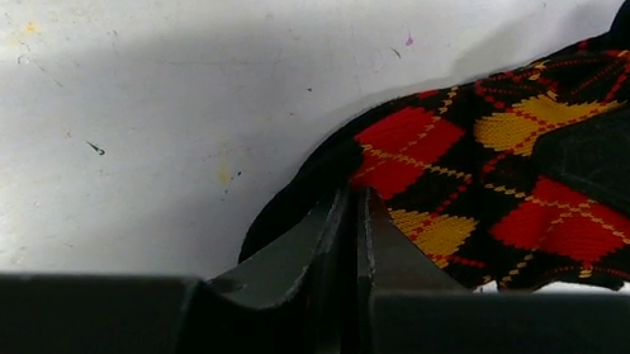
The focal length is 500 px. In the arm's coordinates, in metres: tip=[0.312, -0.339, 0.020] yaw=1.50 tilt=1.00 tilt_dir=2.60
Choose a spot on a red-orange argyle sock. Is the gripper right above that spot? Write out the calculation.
Red-orange argyle sock: pixel (445, 155)
Going straight down, the gripper lands at: (337, 191)
Error right in the image ≈ 0.029 m
Error up in the image ≈ 0.012 m
Image right, in the arm's axes = (cos(yaw), sin(yaw)) = (cos(1.50), sin(1.50)) = (0.071, 0.997)
Image up, in the arm's axes = (-sin(yaw), cos(yaw)) = (-0.997, 0.071)
Move = error right * image right + error up * image up = 0.029 * (0.071, 0.997) + 0.012 * (-0.997, 0.071) = (-0.010, 0.030) m
Goal = tip + move = (0.312, -0.339) + (-0.010, 0.030) = (0.302, -0.309) m
Length of the move = sqrt((-0.010)^2 + 0.030^2) = 0.032 m
Lined up (within 0.02 m)? 0.032 >= 0.02, so no
